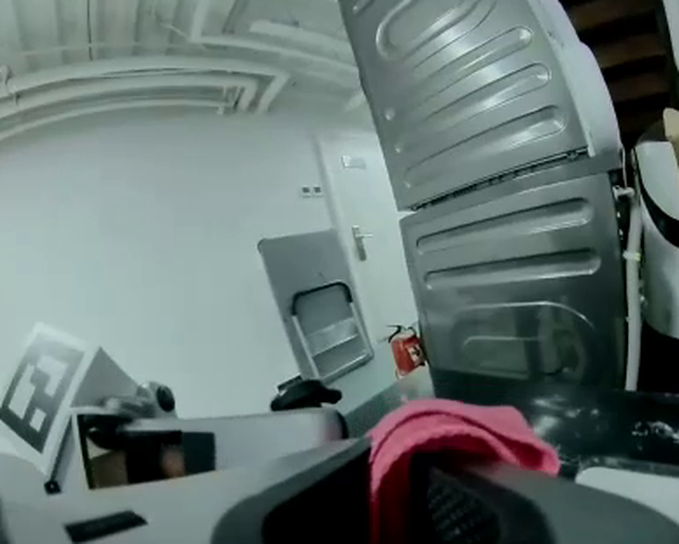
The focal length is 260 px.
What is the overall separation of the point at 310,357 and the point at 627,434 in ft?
5.890

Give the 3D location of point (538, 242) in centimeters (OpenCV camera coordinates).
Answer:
(37.6, -7.0, 42.2)

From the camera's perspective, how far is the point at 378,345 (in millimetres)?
2233

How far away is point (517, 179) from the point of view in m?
0.436

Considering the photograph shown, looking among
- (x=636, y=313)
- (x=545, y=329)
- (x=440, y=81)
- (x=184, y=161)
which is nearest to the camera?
(x=636, y=313)

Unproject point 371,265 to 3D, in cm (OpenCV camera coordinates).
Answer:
(30.5, -7.1, 253.7)

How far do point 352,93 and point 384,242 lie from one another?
1.503 metres

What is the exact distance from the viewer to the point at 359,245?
98.55 inches

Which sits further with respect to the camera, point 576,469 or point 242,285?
point 242,285

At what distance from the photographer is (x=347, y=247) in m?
2.428

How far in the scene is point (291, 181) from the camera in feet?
7.356

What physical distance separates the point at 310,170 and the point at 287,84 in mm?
789

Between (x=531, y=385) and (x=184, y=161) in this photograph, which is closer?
(x=531, y=385)

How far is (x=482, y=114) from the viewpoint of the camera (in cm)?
46.5

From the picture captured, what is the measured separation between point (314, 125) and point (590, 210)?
100.76 inches

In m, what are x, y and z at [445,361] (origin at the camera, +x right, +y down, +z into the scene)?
(0.289, 0.245, 0.659)

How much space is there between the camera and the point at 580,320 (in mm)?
368

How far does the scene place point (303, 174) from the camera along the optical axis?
2.313m

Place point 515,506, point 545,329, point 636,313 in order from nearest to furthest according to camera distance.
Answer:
1. point 515,506
2. point 636,313
3. point 545,329

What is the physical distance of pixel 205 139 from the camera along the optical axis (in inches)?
75.16

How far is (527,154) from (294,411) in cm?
55.7

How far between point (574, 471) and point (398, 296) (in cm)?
256.5

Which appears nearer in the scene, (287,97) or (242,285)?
(242,285)
